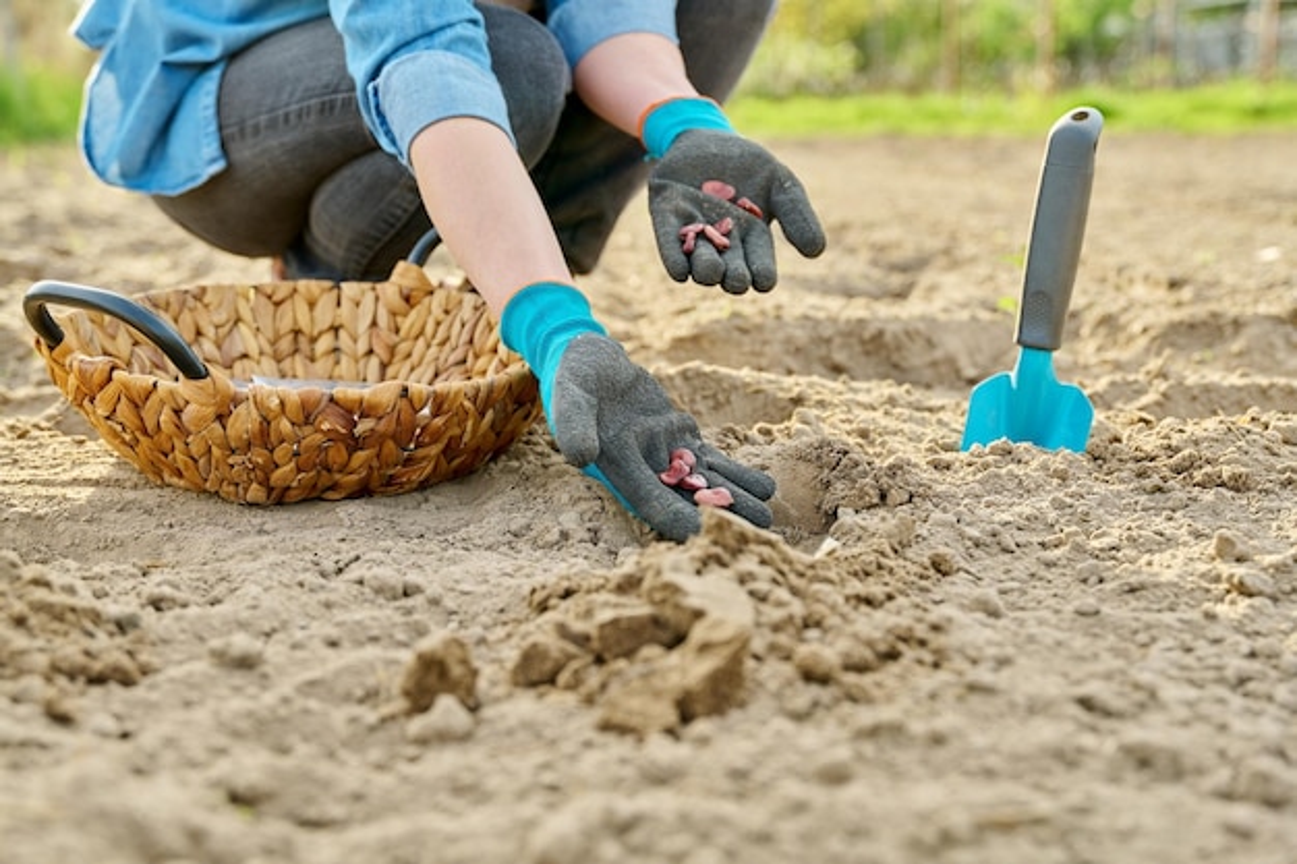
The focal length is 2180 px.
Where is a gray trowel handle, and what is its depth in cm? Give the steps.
Position in the image: (1057, 228)
Opposite edges: (1034, 347), (1080, 108)
Size in pixels = sqrt((1080 - 1034)**2 + (347 - 108)**2) = 243 px
Real size ~ 16.0 cm
Distance from the camera = focal length * real size / size in pixels = 2180 * 16.0 / 243 = 143.5 cm
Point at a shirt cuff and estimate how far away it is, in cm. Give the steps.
Position in the image: (431, 98)
Opposite edges: (371, 106), (498, 88)
Size in pixels = sqrt((498 - 371)**2 + (106 - 88)**2) = 128 px
Real size ~ 8.2 cm
Distance from the camera = focal length * real size / size in pixels = 2180 * 8.2 / 128 = 139.7 cm
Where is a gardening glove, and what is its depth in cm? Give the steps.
Position in the image: (620, 415)
Opposite edges: (510, 301), (761, 527)
Size in pixels = sqrt((761 - 510)**2 + (527 - 301)**2) = 338 px
Real size ~ 20.5 cm
Distance from the camera = focal length * real size / size in pixels = 2180 * 20.5 / 338 = 132.2 cm
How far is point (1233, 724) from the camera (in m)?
1.100
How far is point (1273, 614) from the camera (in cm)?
121.2
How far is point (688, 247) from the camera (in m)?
1.392
